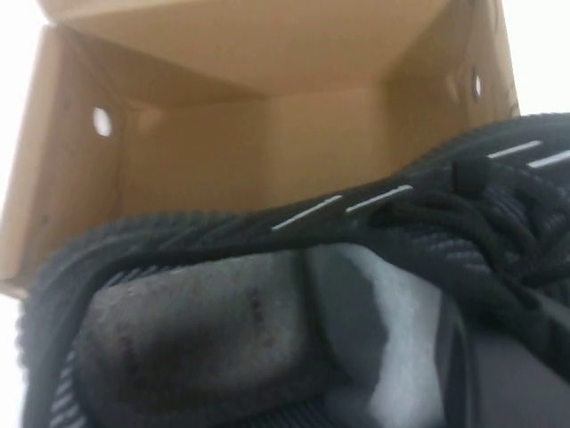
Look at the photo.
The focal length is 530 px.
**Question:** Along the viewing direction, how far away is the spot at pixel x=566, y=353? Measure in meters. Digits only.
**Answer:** 0.090

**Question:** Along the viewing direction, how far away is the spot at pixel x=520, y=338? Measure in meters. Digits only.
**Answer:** 0.096

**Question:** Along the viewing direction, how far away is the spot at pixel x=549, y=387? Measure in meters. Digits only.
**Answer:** 0.085

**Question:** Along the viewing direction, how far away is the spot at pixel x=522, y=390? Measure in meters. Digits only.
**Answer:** 0.082

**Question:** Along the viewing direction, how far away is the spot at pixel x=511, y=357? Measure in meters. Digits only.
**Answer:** 0.090

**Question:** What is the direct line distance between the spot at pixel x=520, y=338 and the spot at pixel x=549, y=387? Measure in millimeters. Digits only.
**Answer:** 12

